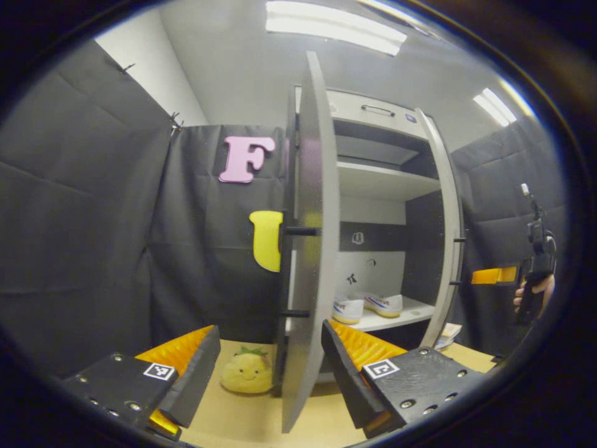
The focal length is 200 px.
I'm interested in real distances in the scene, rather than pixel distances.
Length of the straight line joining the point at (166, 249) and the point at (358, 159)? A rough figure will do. 106 cm
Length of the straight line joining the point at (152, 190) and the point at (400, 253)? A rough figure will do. 125 cm
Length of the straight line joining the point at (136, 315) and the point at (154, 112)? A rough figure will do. 125 cm
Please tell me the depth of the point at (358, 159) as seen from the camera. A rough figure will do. 88 cm
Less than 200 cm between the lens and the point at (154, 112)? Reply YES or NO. YES
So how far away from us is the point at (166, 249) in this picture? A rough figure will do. 81 cm
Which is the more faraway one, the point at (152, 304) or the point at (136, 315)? the point at (152, 304)
